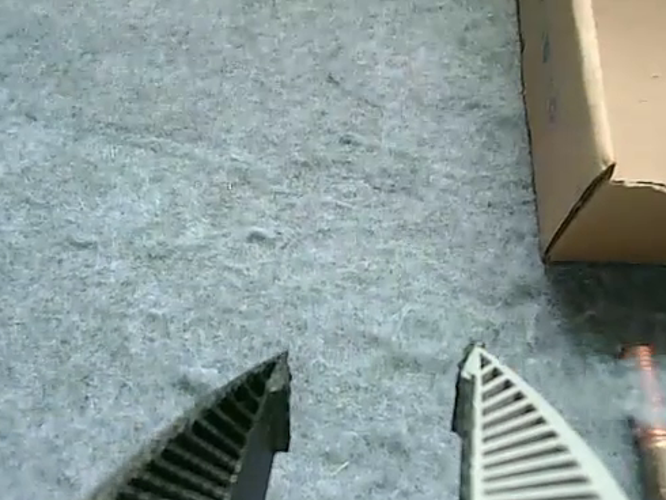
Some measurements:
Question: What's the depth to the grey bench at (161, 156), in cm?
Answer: 22 cm

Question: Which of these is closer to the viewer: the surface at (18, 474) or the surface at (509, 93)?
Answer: The surface at (18, 474)

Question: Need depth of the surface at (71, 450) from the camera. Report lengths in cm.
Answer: 18 cm

